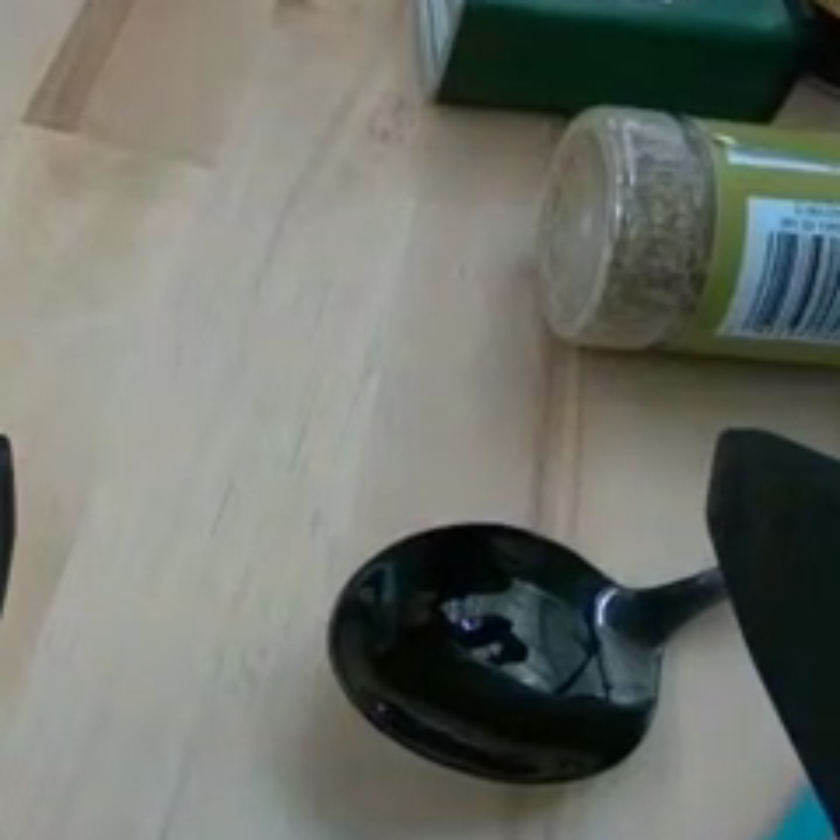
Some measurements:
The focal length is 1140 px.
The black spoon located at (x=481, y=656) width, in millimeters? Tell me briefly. The black spoon located at (x=481, y=656) is roughly 38 mm across.
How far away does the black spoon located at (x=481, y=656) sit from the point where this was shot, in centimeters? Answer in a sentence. Seen from the camera, the black spoon located at (x=481, y=656) lies at a depth of 15.7 cm.
